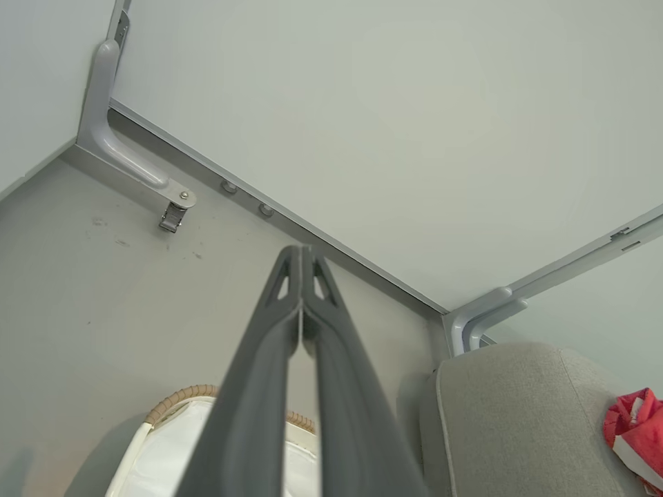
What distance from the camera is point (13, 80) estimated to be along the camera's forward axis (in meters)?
0.28

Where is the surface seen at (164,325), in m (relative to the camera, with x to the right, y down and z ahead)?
(-0.261, 0.122, 0.508)

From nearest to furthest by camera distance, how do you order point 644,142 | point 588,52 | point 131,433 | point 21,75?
point 21,75 → point 131,433 → point 588,52 → point 644,142

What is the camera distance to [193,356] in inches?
20.25

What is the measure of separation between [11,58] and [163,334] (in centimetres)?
39.3

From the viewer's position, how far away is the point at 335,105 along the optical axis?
0.57m

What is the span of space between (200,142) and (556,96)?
606mm

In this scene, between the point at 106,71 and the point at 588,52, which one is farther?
the point at 588,52

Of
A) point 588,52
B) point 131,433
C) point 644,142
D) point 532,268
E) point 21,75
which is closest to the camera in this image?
point 21,75

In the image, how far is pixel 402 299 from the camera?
986 millimetres

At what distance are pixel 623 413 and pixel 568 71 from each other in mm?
494

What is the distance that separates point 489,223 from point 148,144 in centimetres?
73.3

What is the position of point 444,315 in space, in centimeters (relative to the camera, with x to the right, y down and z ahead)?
(30.7, 18.0, 96.5)

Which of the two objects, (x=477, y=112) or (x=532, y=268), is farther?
(x=532, y=268)

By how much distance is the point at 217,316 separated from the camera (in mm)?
579

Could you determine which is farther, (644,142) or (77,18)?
(644,142)

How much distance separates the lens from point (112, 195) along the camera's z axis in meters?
0.56

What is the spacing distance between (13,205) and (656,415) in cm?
93.3

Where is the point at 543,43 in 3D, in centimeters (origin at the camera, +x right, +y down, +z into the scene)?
(29.9, -28.9, 48.9)

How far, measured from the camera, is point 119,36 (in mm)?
488

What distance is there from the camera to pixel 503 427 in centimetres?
55.2

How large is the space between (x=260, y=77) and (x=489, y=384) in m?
0.64

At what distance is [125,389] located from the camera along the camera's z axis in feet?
1.41
